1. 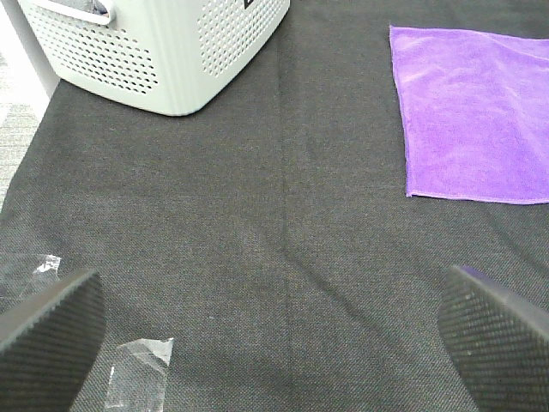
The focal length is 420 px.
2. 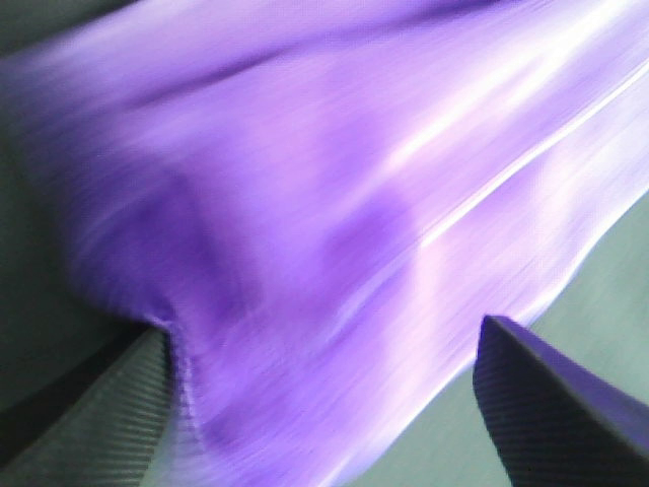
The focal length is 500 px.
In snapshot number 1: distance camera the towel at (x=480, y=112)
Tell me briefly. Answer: Close to 20.6 inches.
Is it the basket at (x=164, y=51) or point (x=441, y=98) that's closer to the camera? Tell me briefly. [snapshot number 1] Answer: The basket at (x=164, y=51).
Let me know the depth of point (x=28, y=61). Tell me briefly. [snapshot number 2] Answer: 3.4 inches or so.
